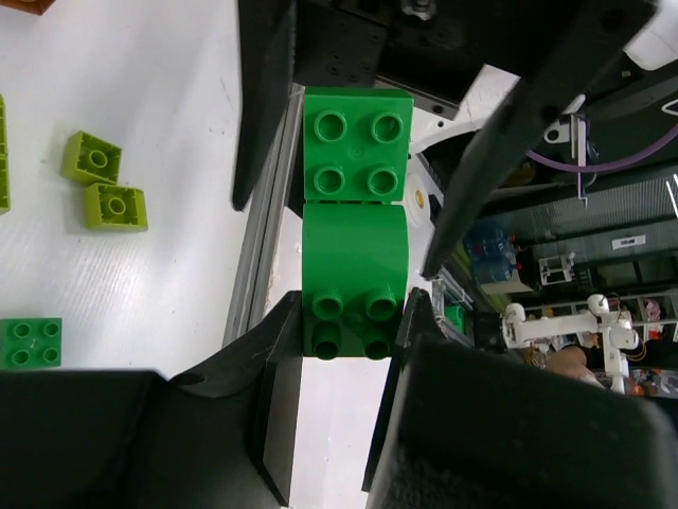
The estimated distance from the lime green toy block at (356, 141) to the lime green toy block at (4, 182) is 9.1 inches.
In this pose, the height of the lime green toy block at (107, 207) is 0.9 inches.
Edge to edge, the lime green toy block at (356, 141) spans 1.2 inches.
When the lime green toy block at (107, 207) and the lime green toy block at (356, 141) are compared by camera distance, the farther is the lime green toy block at (107, 207).
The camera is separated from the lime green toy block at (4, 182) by 9.4 inches.
